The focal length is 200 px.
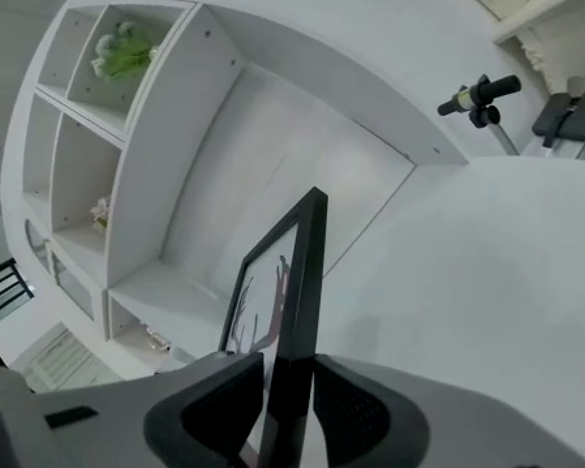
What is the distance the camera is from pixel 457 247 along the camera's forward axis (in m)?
0.183

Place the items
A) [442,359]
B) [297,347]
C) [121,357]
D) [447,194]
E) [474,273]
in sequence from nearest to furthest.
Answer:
1. [297,347]
2. [442,359]
3. [474,273]
4. [447,194]
5. [121,357]

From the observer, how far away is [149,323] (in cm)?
42.7

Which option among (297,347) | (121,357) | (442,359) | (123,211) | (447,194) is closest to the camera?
(297,347)

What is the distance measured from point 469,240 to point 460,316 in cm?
9.4

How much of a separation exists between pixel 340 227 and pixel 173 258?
1.920 feet

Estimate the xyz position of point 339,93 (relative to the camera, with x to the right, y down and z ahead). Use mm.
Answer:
(93, -287, 358)

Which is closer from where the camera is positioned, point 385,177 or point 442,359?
point 442,359

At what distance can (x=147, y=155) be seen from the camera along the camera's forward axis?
36.4 centimetres

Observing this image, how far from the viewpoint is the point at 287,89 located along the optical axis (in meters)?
0.460

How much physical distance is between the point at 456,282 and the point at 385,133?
36.8 centimetres

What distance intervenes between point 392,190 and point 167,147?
544 millimetres

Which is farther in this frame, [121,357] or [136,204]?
[121,357]

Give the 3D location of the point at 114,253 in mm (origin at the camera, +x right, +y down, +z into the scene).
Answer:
(-457, 36, 401)

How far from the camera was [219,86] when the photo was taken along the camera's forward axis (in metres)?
0.430

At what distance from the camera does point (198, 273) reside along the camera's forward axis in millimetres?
655

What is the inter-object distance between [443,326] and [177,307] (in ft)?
2.117

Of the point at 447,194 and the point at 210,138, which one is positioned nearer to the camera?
the point at 447,194

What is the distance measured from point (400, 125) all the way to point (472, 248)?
26.1 centimetres

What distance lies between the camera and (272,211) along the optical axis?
551 mm

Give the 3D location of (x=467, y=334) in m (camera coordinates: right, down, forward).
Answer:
(0.137, 0.073, 0.110)

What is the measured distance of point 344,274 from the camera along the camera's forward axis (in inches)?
16.84

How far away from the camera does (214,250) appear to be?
619 mm
